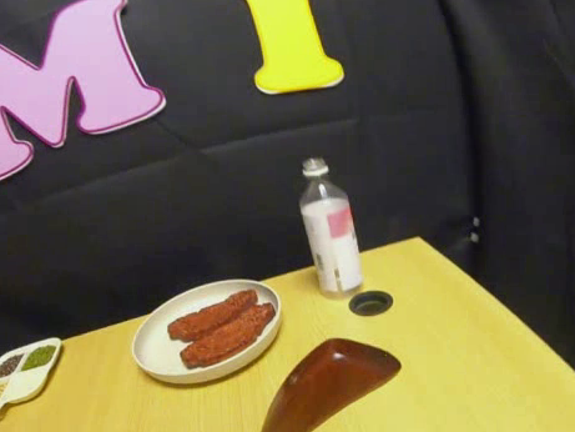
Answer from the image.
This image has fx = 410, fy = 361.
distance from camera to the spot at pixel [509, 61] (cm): 61
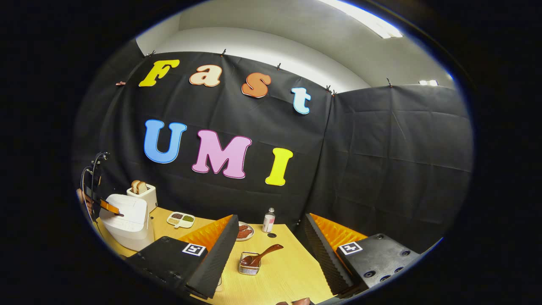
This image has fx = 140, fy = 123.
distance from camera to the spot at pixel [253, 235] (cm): 60
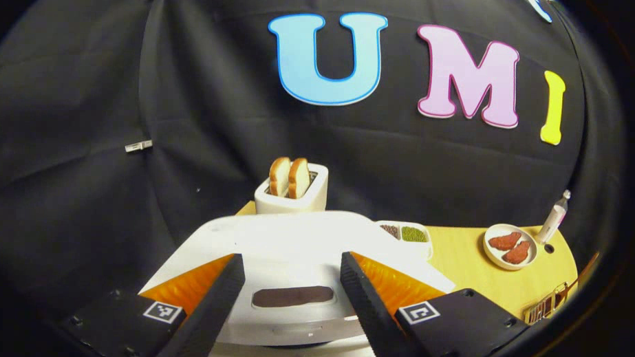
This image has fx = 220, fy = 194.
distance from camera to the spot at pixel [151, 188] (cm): 68
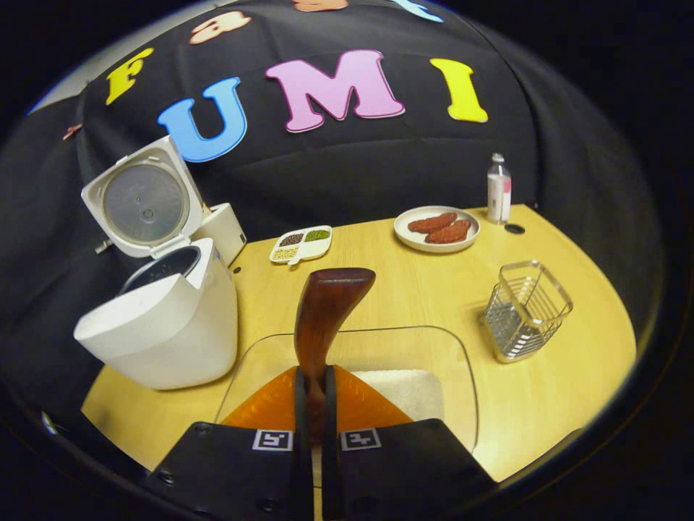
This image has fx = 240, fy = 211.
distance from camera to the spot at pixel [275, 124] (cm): 55
